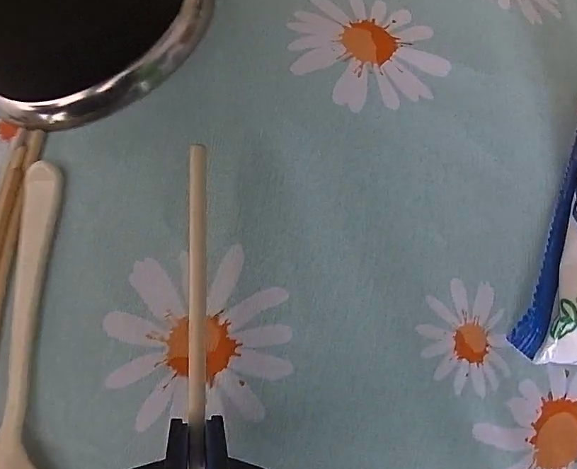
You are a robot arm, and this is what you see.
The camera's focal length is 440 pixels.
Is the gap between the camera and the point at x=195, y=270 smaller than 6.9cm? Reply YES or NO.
NO
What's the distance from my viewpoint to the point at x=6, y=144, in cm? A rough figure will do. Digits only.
16
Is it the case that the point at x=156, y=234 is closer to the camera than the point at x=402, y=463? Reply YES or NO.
NO
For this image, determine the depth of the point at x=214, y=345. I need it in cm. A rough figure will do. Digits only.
14
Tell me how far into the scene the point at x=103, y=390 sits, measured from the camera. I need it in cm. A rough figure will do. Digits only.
14
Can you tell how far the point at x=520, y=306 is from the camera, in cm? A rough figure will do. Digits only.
14
